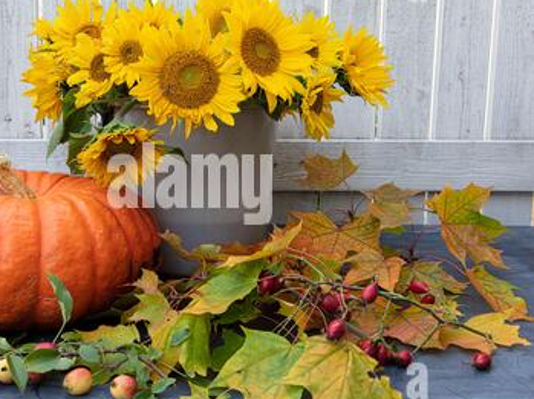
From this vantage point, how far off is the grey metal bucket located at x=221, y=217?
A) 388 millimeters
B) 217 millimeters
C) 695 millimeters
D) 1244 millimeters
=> D) 1244 millimeters
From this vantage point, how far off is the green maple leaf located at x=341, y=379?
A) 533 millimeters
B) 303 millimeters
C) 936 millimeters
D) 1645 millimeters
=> C) 936 millimeters
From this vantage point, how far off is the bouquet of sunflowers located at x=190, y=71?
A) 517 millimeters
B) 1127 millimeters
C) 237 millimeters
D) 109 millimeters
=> B) 1127 millimeters
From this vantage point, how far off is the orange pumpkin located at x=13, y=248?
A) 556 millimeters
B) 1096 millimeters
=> B) 1096 millimeters
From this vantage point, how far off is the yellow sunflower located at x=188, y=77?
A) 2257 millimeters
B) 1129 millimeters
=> B) 1129 millimeters
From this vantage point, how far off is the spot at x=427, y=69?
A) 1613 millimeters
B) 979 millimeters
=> A) 1613 millimeters
